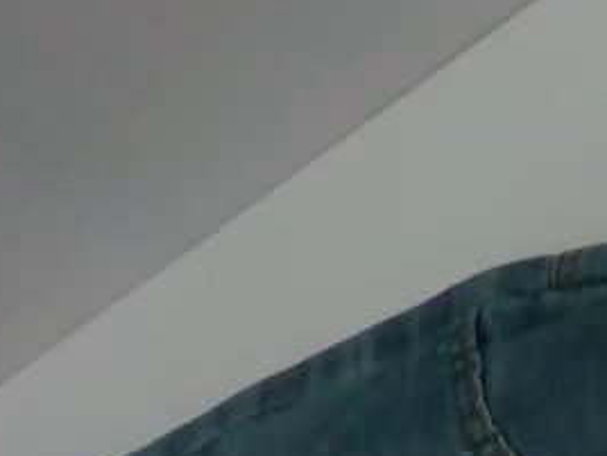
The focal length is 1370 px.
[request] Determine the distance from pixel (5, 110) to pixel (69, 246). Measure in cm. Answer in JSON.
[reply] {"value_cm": 8.0}
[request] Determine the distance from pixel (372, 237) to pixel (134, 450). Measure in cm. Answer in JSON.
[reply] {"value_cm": 12.8}
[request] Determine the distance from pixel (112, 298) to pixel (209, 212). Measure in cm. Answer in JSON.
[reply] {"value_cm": 7.0}
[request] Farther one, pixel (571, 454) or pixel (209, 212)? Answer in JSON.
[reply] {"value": "pixel (209, 212)"}
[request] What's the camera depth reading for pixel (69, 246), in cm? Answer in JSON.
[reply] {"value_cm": 56.3}
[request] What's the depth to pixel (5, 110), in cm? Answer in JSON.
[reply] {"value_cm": 50.1}
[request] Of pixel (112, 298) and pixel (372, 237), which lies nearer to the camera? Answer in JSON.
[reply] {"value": "pixel (372, 237)"}
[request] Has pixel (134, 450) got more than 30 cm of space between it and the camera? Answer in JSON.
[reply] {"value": true}
